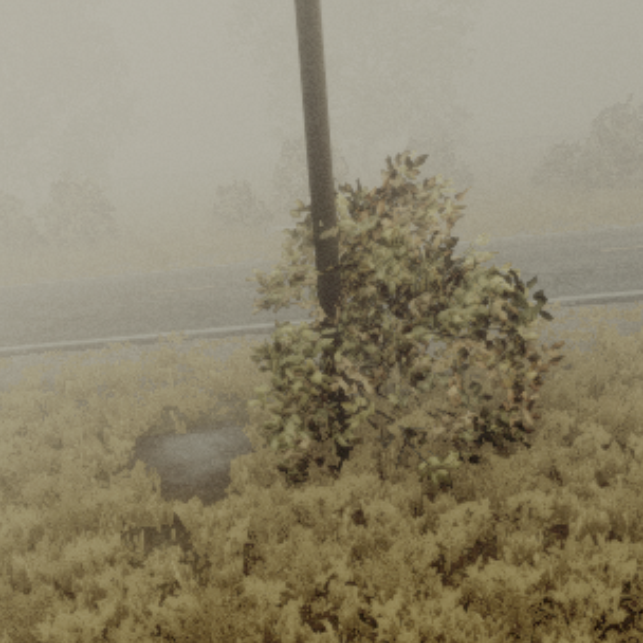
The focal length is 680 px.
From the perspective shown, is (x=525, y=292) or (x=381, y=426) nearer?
(x=525, y=292)

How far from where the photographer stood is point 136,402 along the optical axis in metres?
11.2

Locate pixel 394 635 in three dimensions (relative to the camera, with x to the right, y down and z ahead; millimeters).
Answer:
(594, 2616, 5426)

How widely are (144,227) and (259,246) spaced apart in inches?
347

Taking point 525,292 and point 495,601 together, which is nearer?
point 495,601

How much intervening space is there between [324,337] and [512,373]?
2375mm

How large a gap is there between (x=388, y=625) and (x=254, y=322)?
9985mm

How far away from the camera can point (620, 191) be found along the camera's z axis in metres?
27.2

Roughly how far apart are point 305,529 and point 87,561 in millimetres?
2279

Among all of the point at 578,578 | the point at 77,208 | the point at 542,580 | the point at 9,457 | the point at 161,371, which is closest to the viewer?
the point at 578,578

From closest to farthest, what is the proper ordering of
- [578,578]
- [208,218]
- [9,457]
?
[578,578], [9,457], [208,218]

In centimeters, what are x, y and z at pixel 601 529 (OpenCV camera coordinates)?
(289, 220, 710)

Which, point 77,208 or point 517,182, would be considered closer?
point 77,208

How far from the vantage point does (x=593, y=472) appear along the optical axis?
788 cm

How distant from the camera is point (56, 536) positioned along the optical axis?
703cm

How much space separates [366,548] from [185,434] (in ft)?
14.0

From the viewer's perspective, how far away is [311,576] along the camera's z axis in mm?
6550

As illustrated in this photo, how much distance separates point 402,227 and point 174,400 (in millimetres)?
5014

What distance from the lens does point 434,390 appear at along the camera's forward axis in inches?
419

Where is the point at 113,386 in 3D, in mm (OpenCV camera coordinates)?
(-3740, 1186, 11756)

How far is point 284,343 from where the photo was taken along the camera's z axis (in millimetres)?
8415
